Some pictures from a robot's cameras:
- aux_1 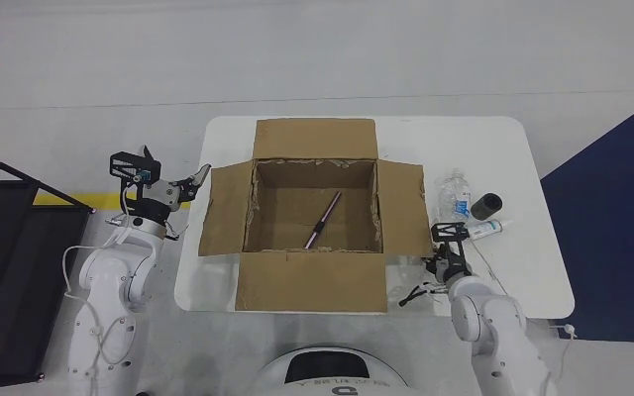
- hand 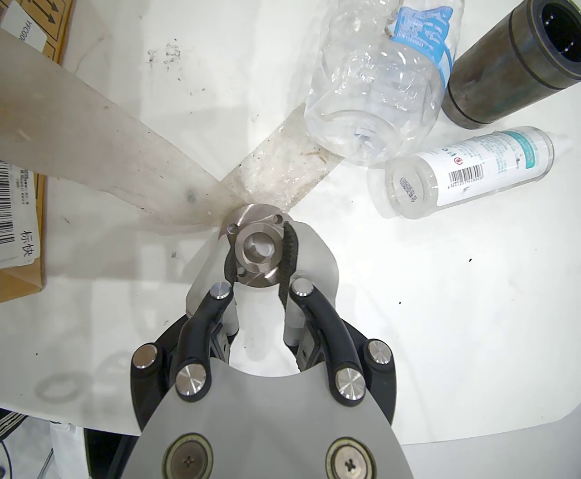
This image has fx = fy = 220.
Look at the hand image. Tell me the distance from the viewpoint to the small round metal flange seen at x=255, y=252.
11.4 cm.
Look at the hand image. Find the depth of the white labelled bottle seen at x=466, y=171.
11.4 cm.
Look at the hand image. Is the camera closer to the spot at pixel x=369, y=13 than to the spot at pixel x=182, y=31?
Yes.
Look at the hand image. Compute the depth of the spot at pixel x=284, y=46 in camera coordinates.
14.9 cm.
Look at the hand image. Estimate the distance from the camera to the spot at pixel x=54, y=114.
13.9 cm.
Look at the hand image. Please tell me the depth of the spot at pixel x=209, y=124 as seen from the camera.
14.8 cm.
